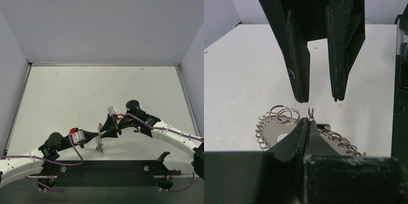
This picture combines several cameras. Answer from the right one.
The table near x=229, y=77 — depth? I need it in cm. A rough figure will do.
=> 51 cm
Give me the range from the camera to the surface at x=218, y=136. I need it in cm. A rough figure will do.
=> 36 cm
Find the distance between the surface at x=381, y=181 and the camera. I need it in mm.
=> 30 mm
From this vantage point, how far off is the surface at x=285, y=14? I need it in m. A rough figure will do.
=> 0.13 m
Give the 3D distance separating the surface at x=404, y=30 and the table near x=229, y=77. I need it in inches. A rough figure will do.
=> 19 in
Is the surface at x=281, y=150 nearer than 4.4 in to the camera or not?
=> yes
